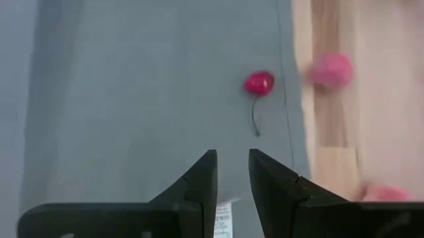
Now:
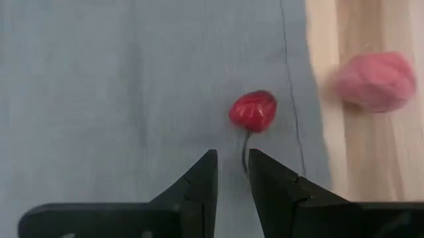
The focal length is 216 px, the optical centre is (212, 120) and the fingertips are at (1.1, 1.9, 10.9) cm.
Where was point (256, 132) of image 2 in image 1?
[262, 96]
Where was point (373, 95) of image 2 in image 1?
[331, 79]
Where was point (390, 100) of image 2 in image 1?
[341, 81]
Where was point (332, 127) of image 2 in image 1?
[307, 99]
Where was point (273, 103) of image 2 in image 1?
[272, 79]
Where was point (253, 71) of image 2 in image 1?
[259, 59]
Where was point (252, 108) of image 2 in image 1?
[260, 79]
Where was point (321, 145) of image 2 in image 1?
[300, 110]
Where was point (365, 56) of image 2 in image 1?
[327, 55]
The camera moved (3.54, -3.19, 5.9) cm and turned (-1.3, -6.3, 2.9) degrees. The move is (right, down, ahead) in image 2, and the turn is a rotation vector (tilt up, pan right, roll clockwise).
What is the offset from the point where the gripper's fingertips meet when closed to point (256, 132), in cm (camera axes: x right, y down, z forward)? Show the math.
Same point in image 1: (262, 96)
Lens distortion: small
Corrected for the turn = (262, 96) rotated by (1.3, 6.3, -2.9) degrees = (286, 87)
Parallax in y = 87 − 132 = -45 px
Pixels from centre = 87 − 120 = -33 px
Depth = (focal length × move down − pixels from centre × move ahead) / parallax = (216 × (-3.19) − (-33) × 5.9) / (-45) = (-689.04 − (-194.7)) / (-45) = -494.34 / (-45) = 11.0 cm
Right of the camera = (x − centre x) × depth / focal length = (256 − 212) × 11.0 / 216 = 2.2 cm
Down from the camera = (y − centre y) × depth / focal length = (132 − 120) × 11.0 / 216 = 0.6 cm
From the fingertips = (right, down, depth) − fingertips = (2.2, 0.6, 11.0) − (1.1, 1.9, 10.9) = (1.1, -1.3, 0.1) cm
Would closing now pinch that exact spot? maybe
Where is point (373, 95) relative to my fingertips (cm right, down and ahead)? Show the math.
Same point in image 1: (331, 79)
Lens distortion: small
Corrected for the turn = (331, 79) rotated by (1.3, 6.3, -2.9) degrees = (362, 64)
Parallax in y = 64 − 95 = -31 px
Pixels from centre = 64 − 120 = -56 px
Depth = (focal length × move down − pixels from centre × move ahead) / parallax = (216 × (-3.19) − (-56) × 5.9) / (-31) = (-689.04 − (-330.4)) / (-31) = -358.64 / (-31) = 11.6 cm
Right of the camera ≈ 8.8 cm
Down from the camera ≈ -1.4 cm
From the fingertips = (right, down, depth) − fingertips = (8.8, -1.4, 11.6) − (1.1, 1.9, 10.9) = (7.7, -3.3, 0.7) cm
Would closing now pinch that exact spot? no
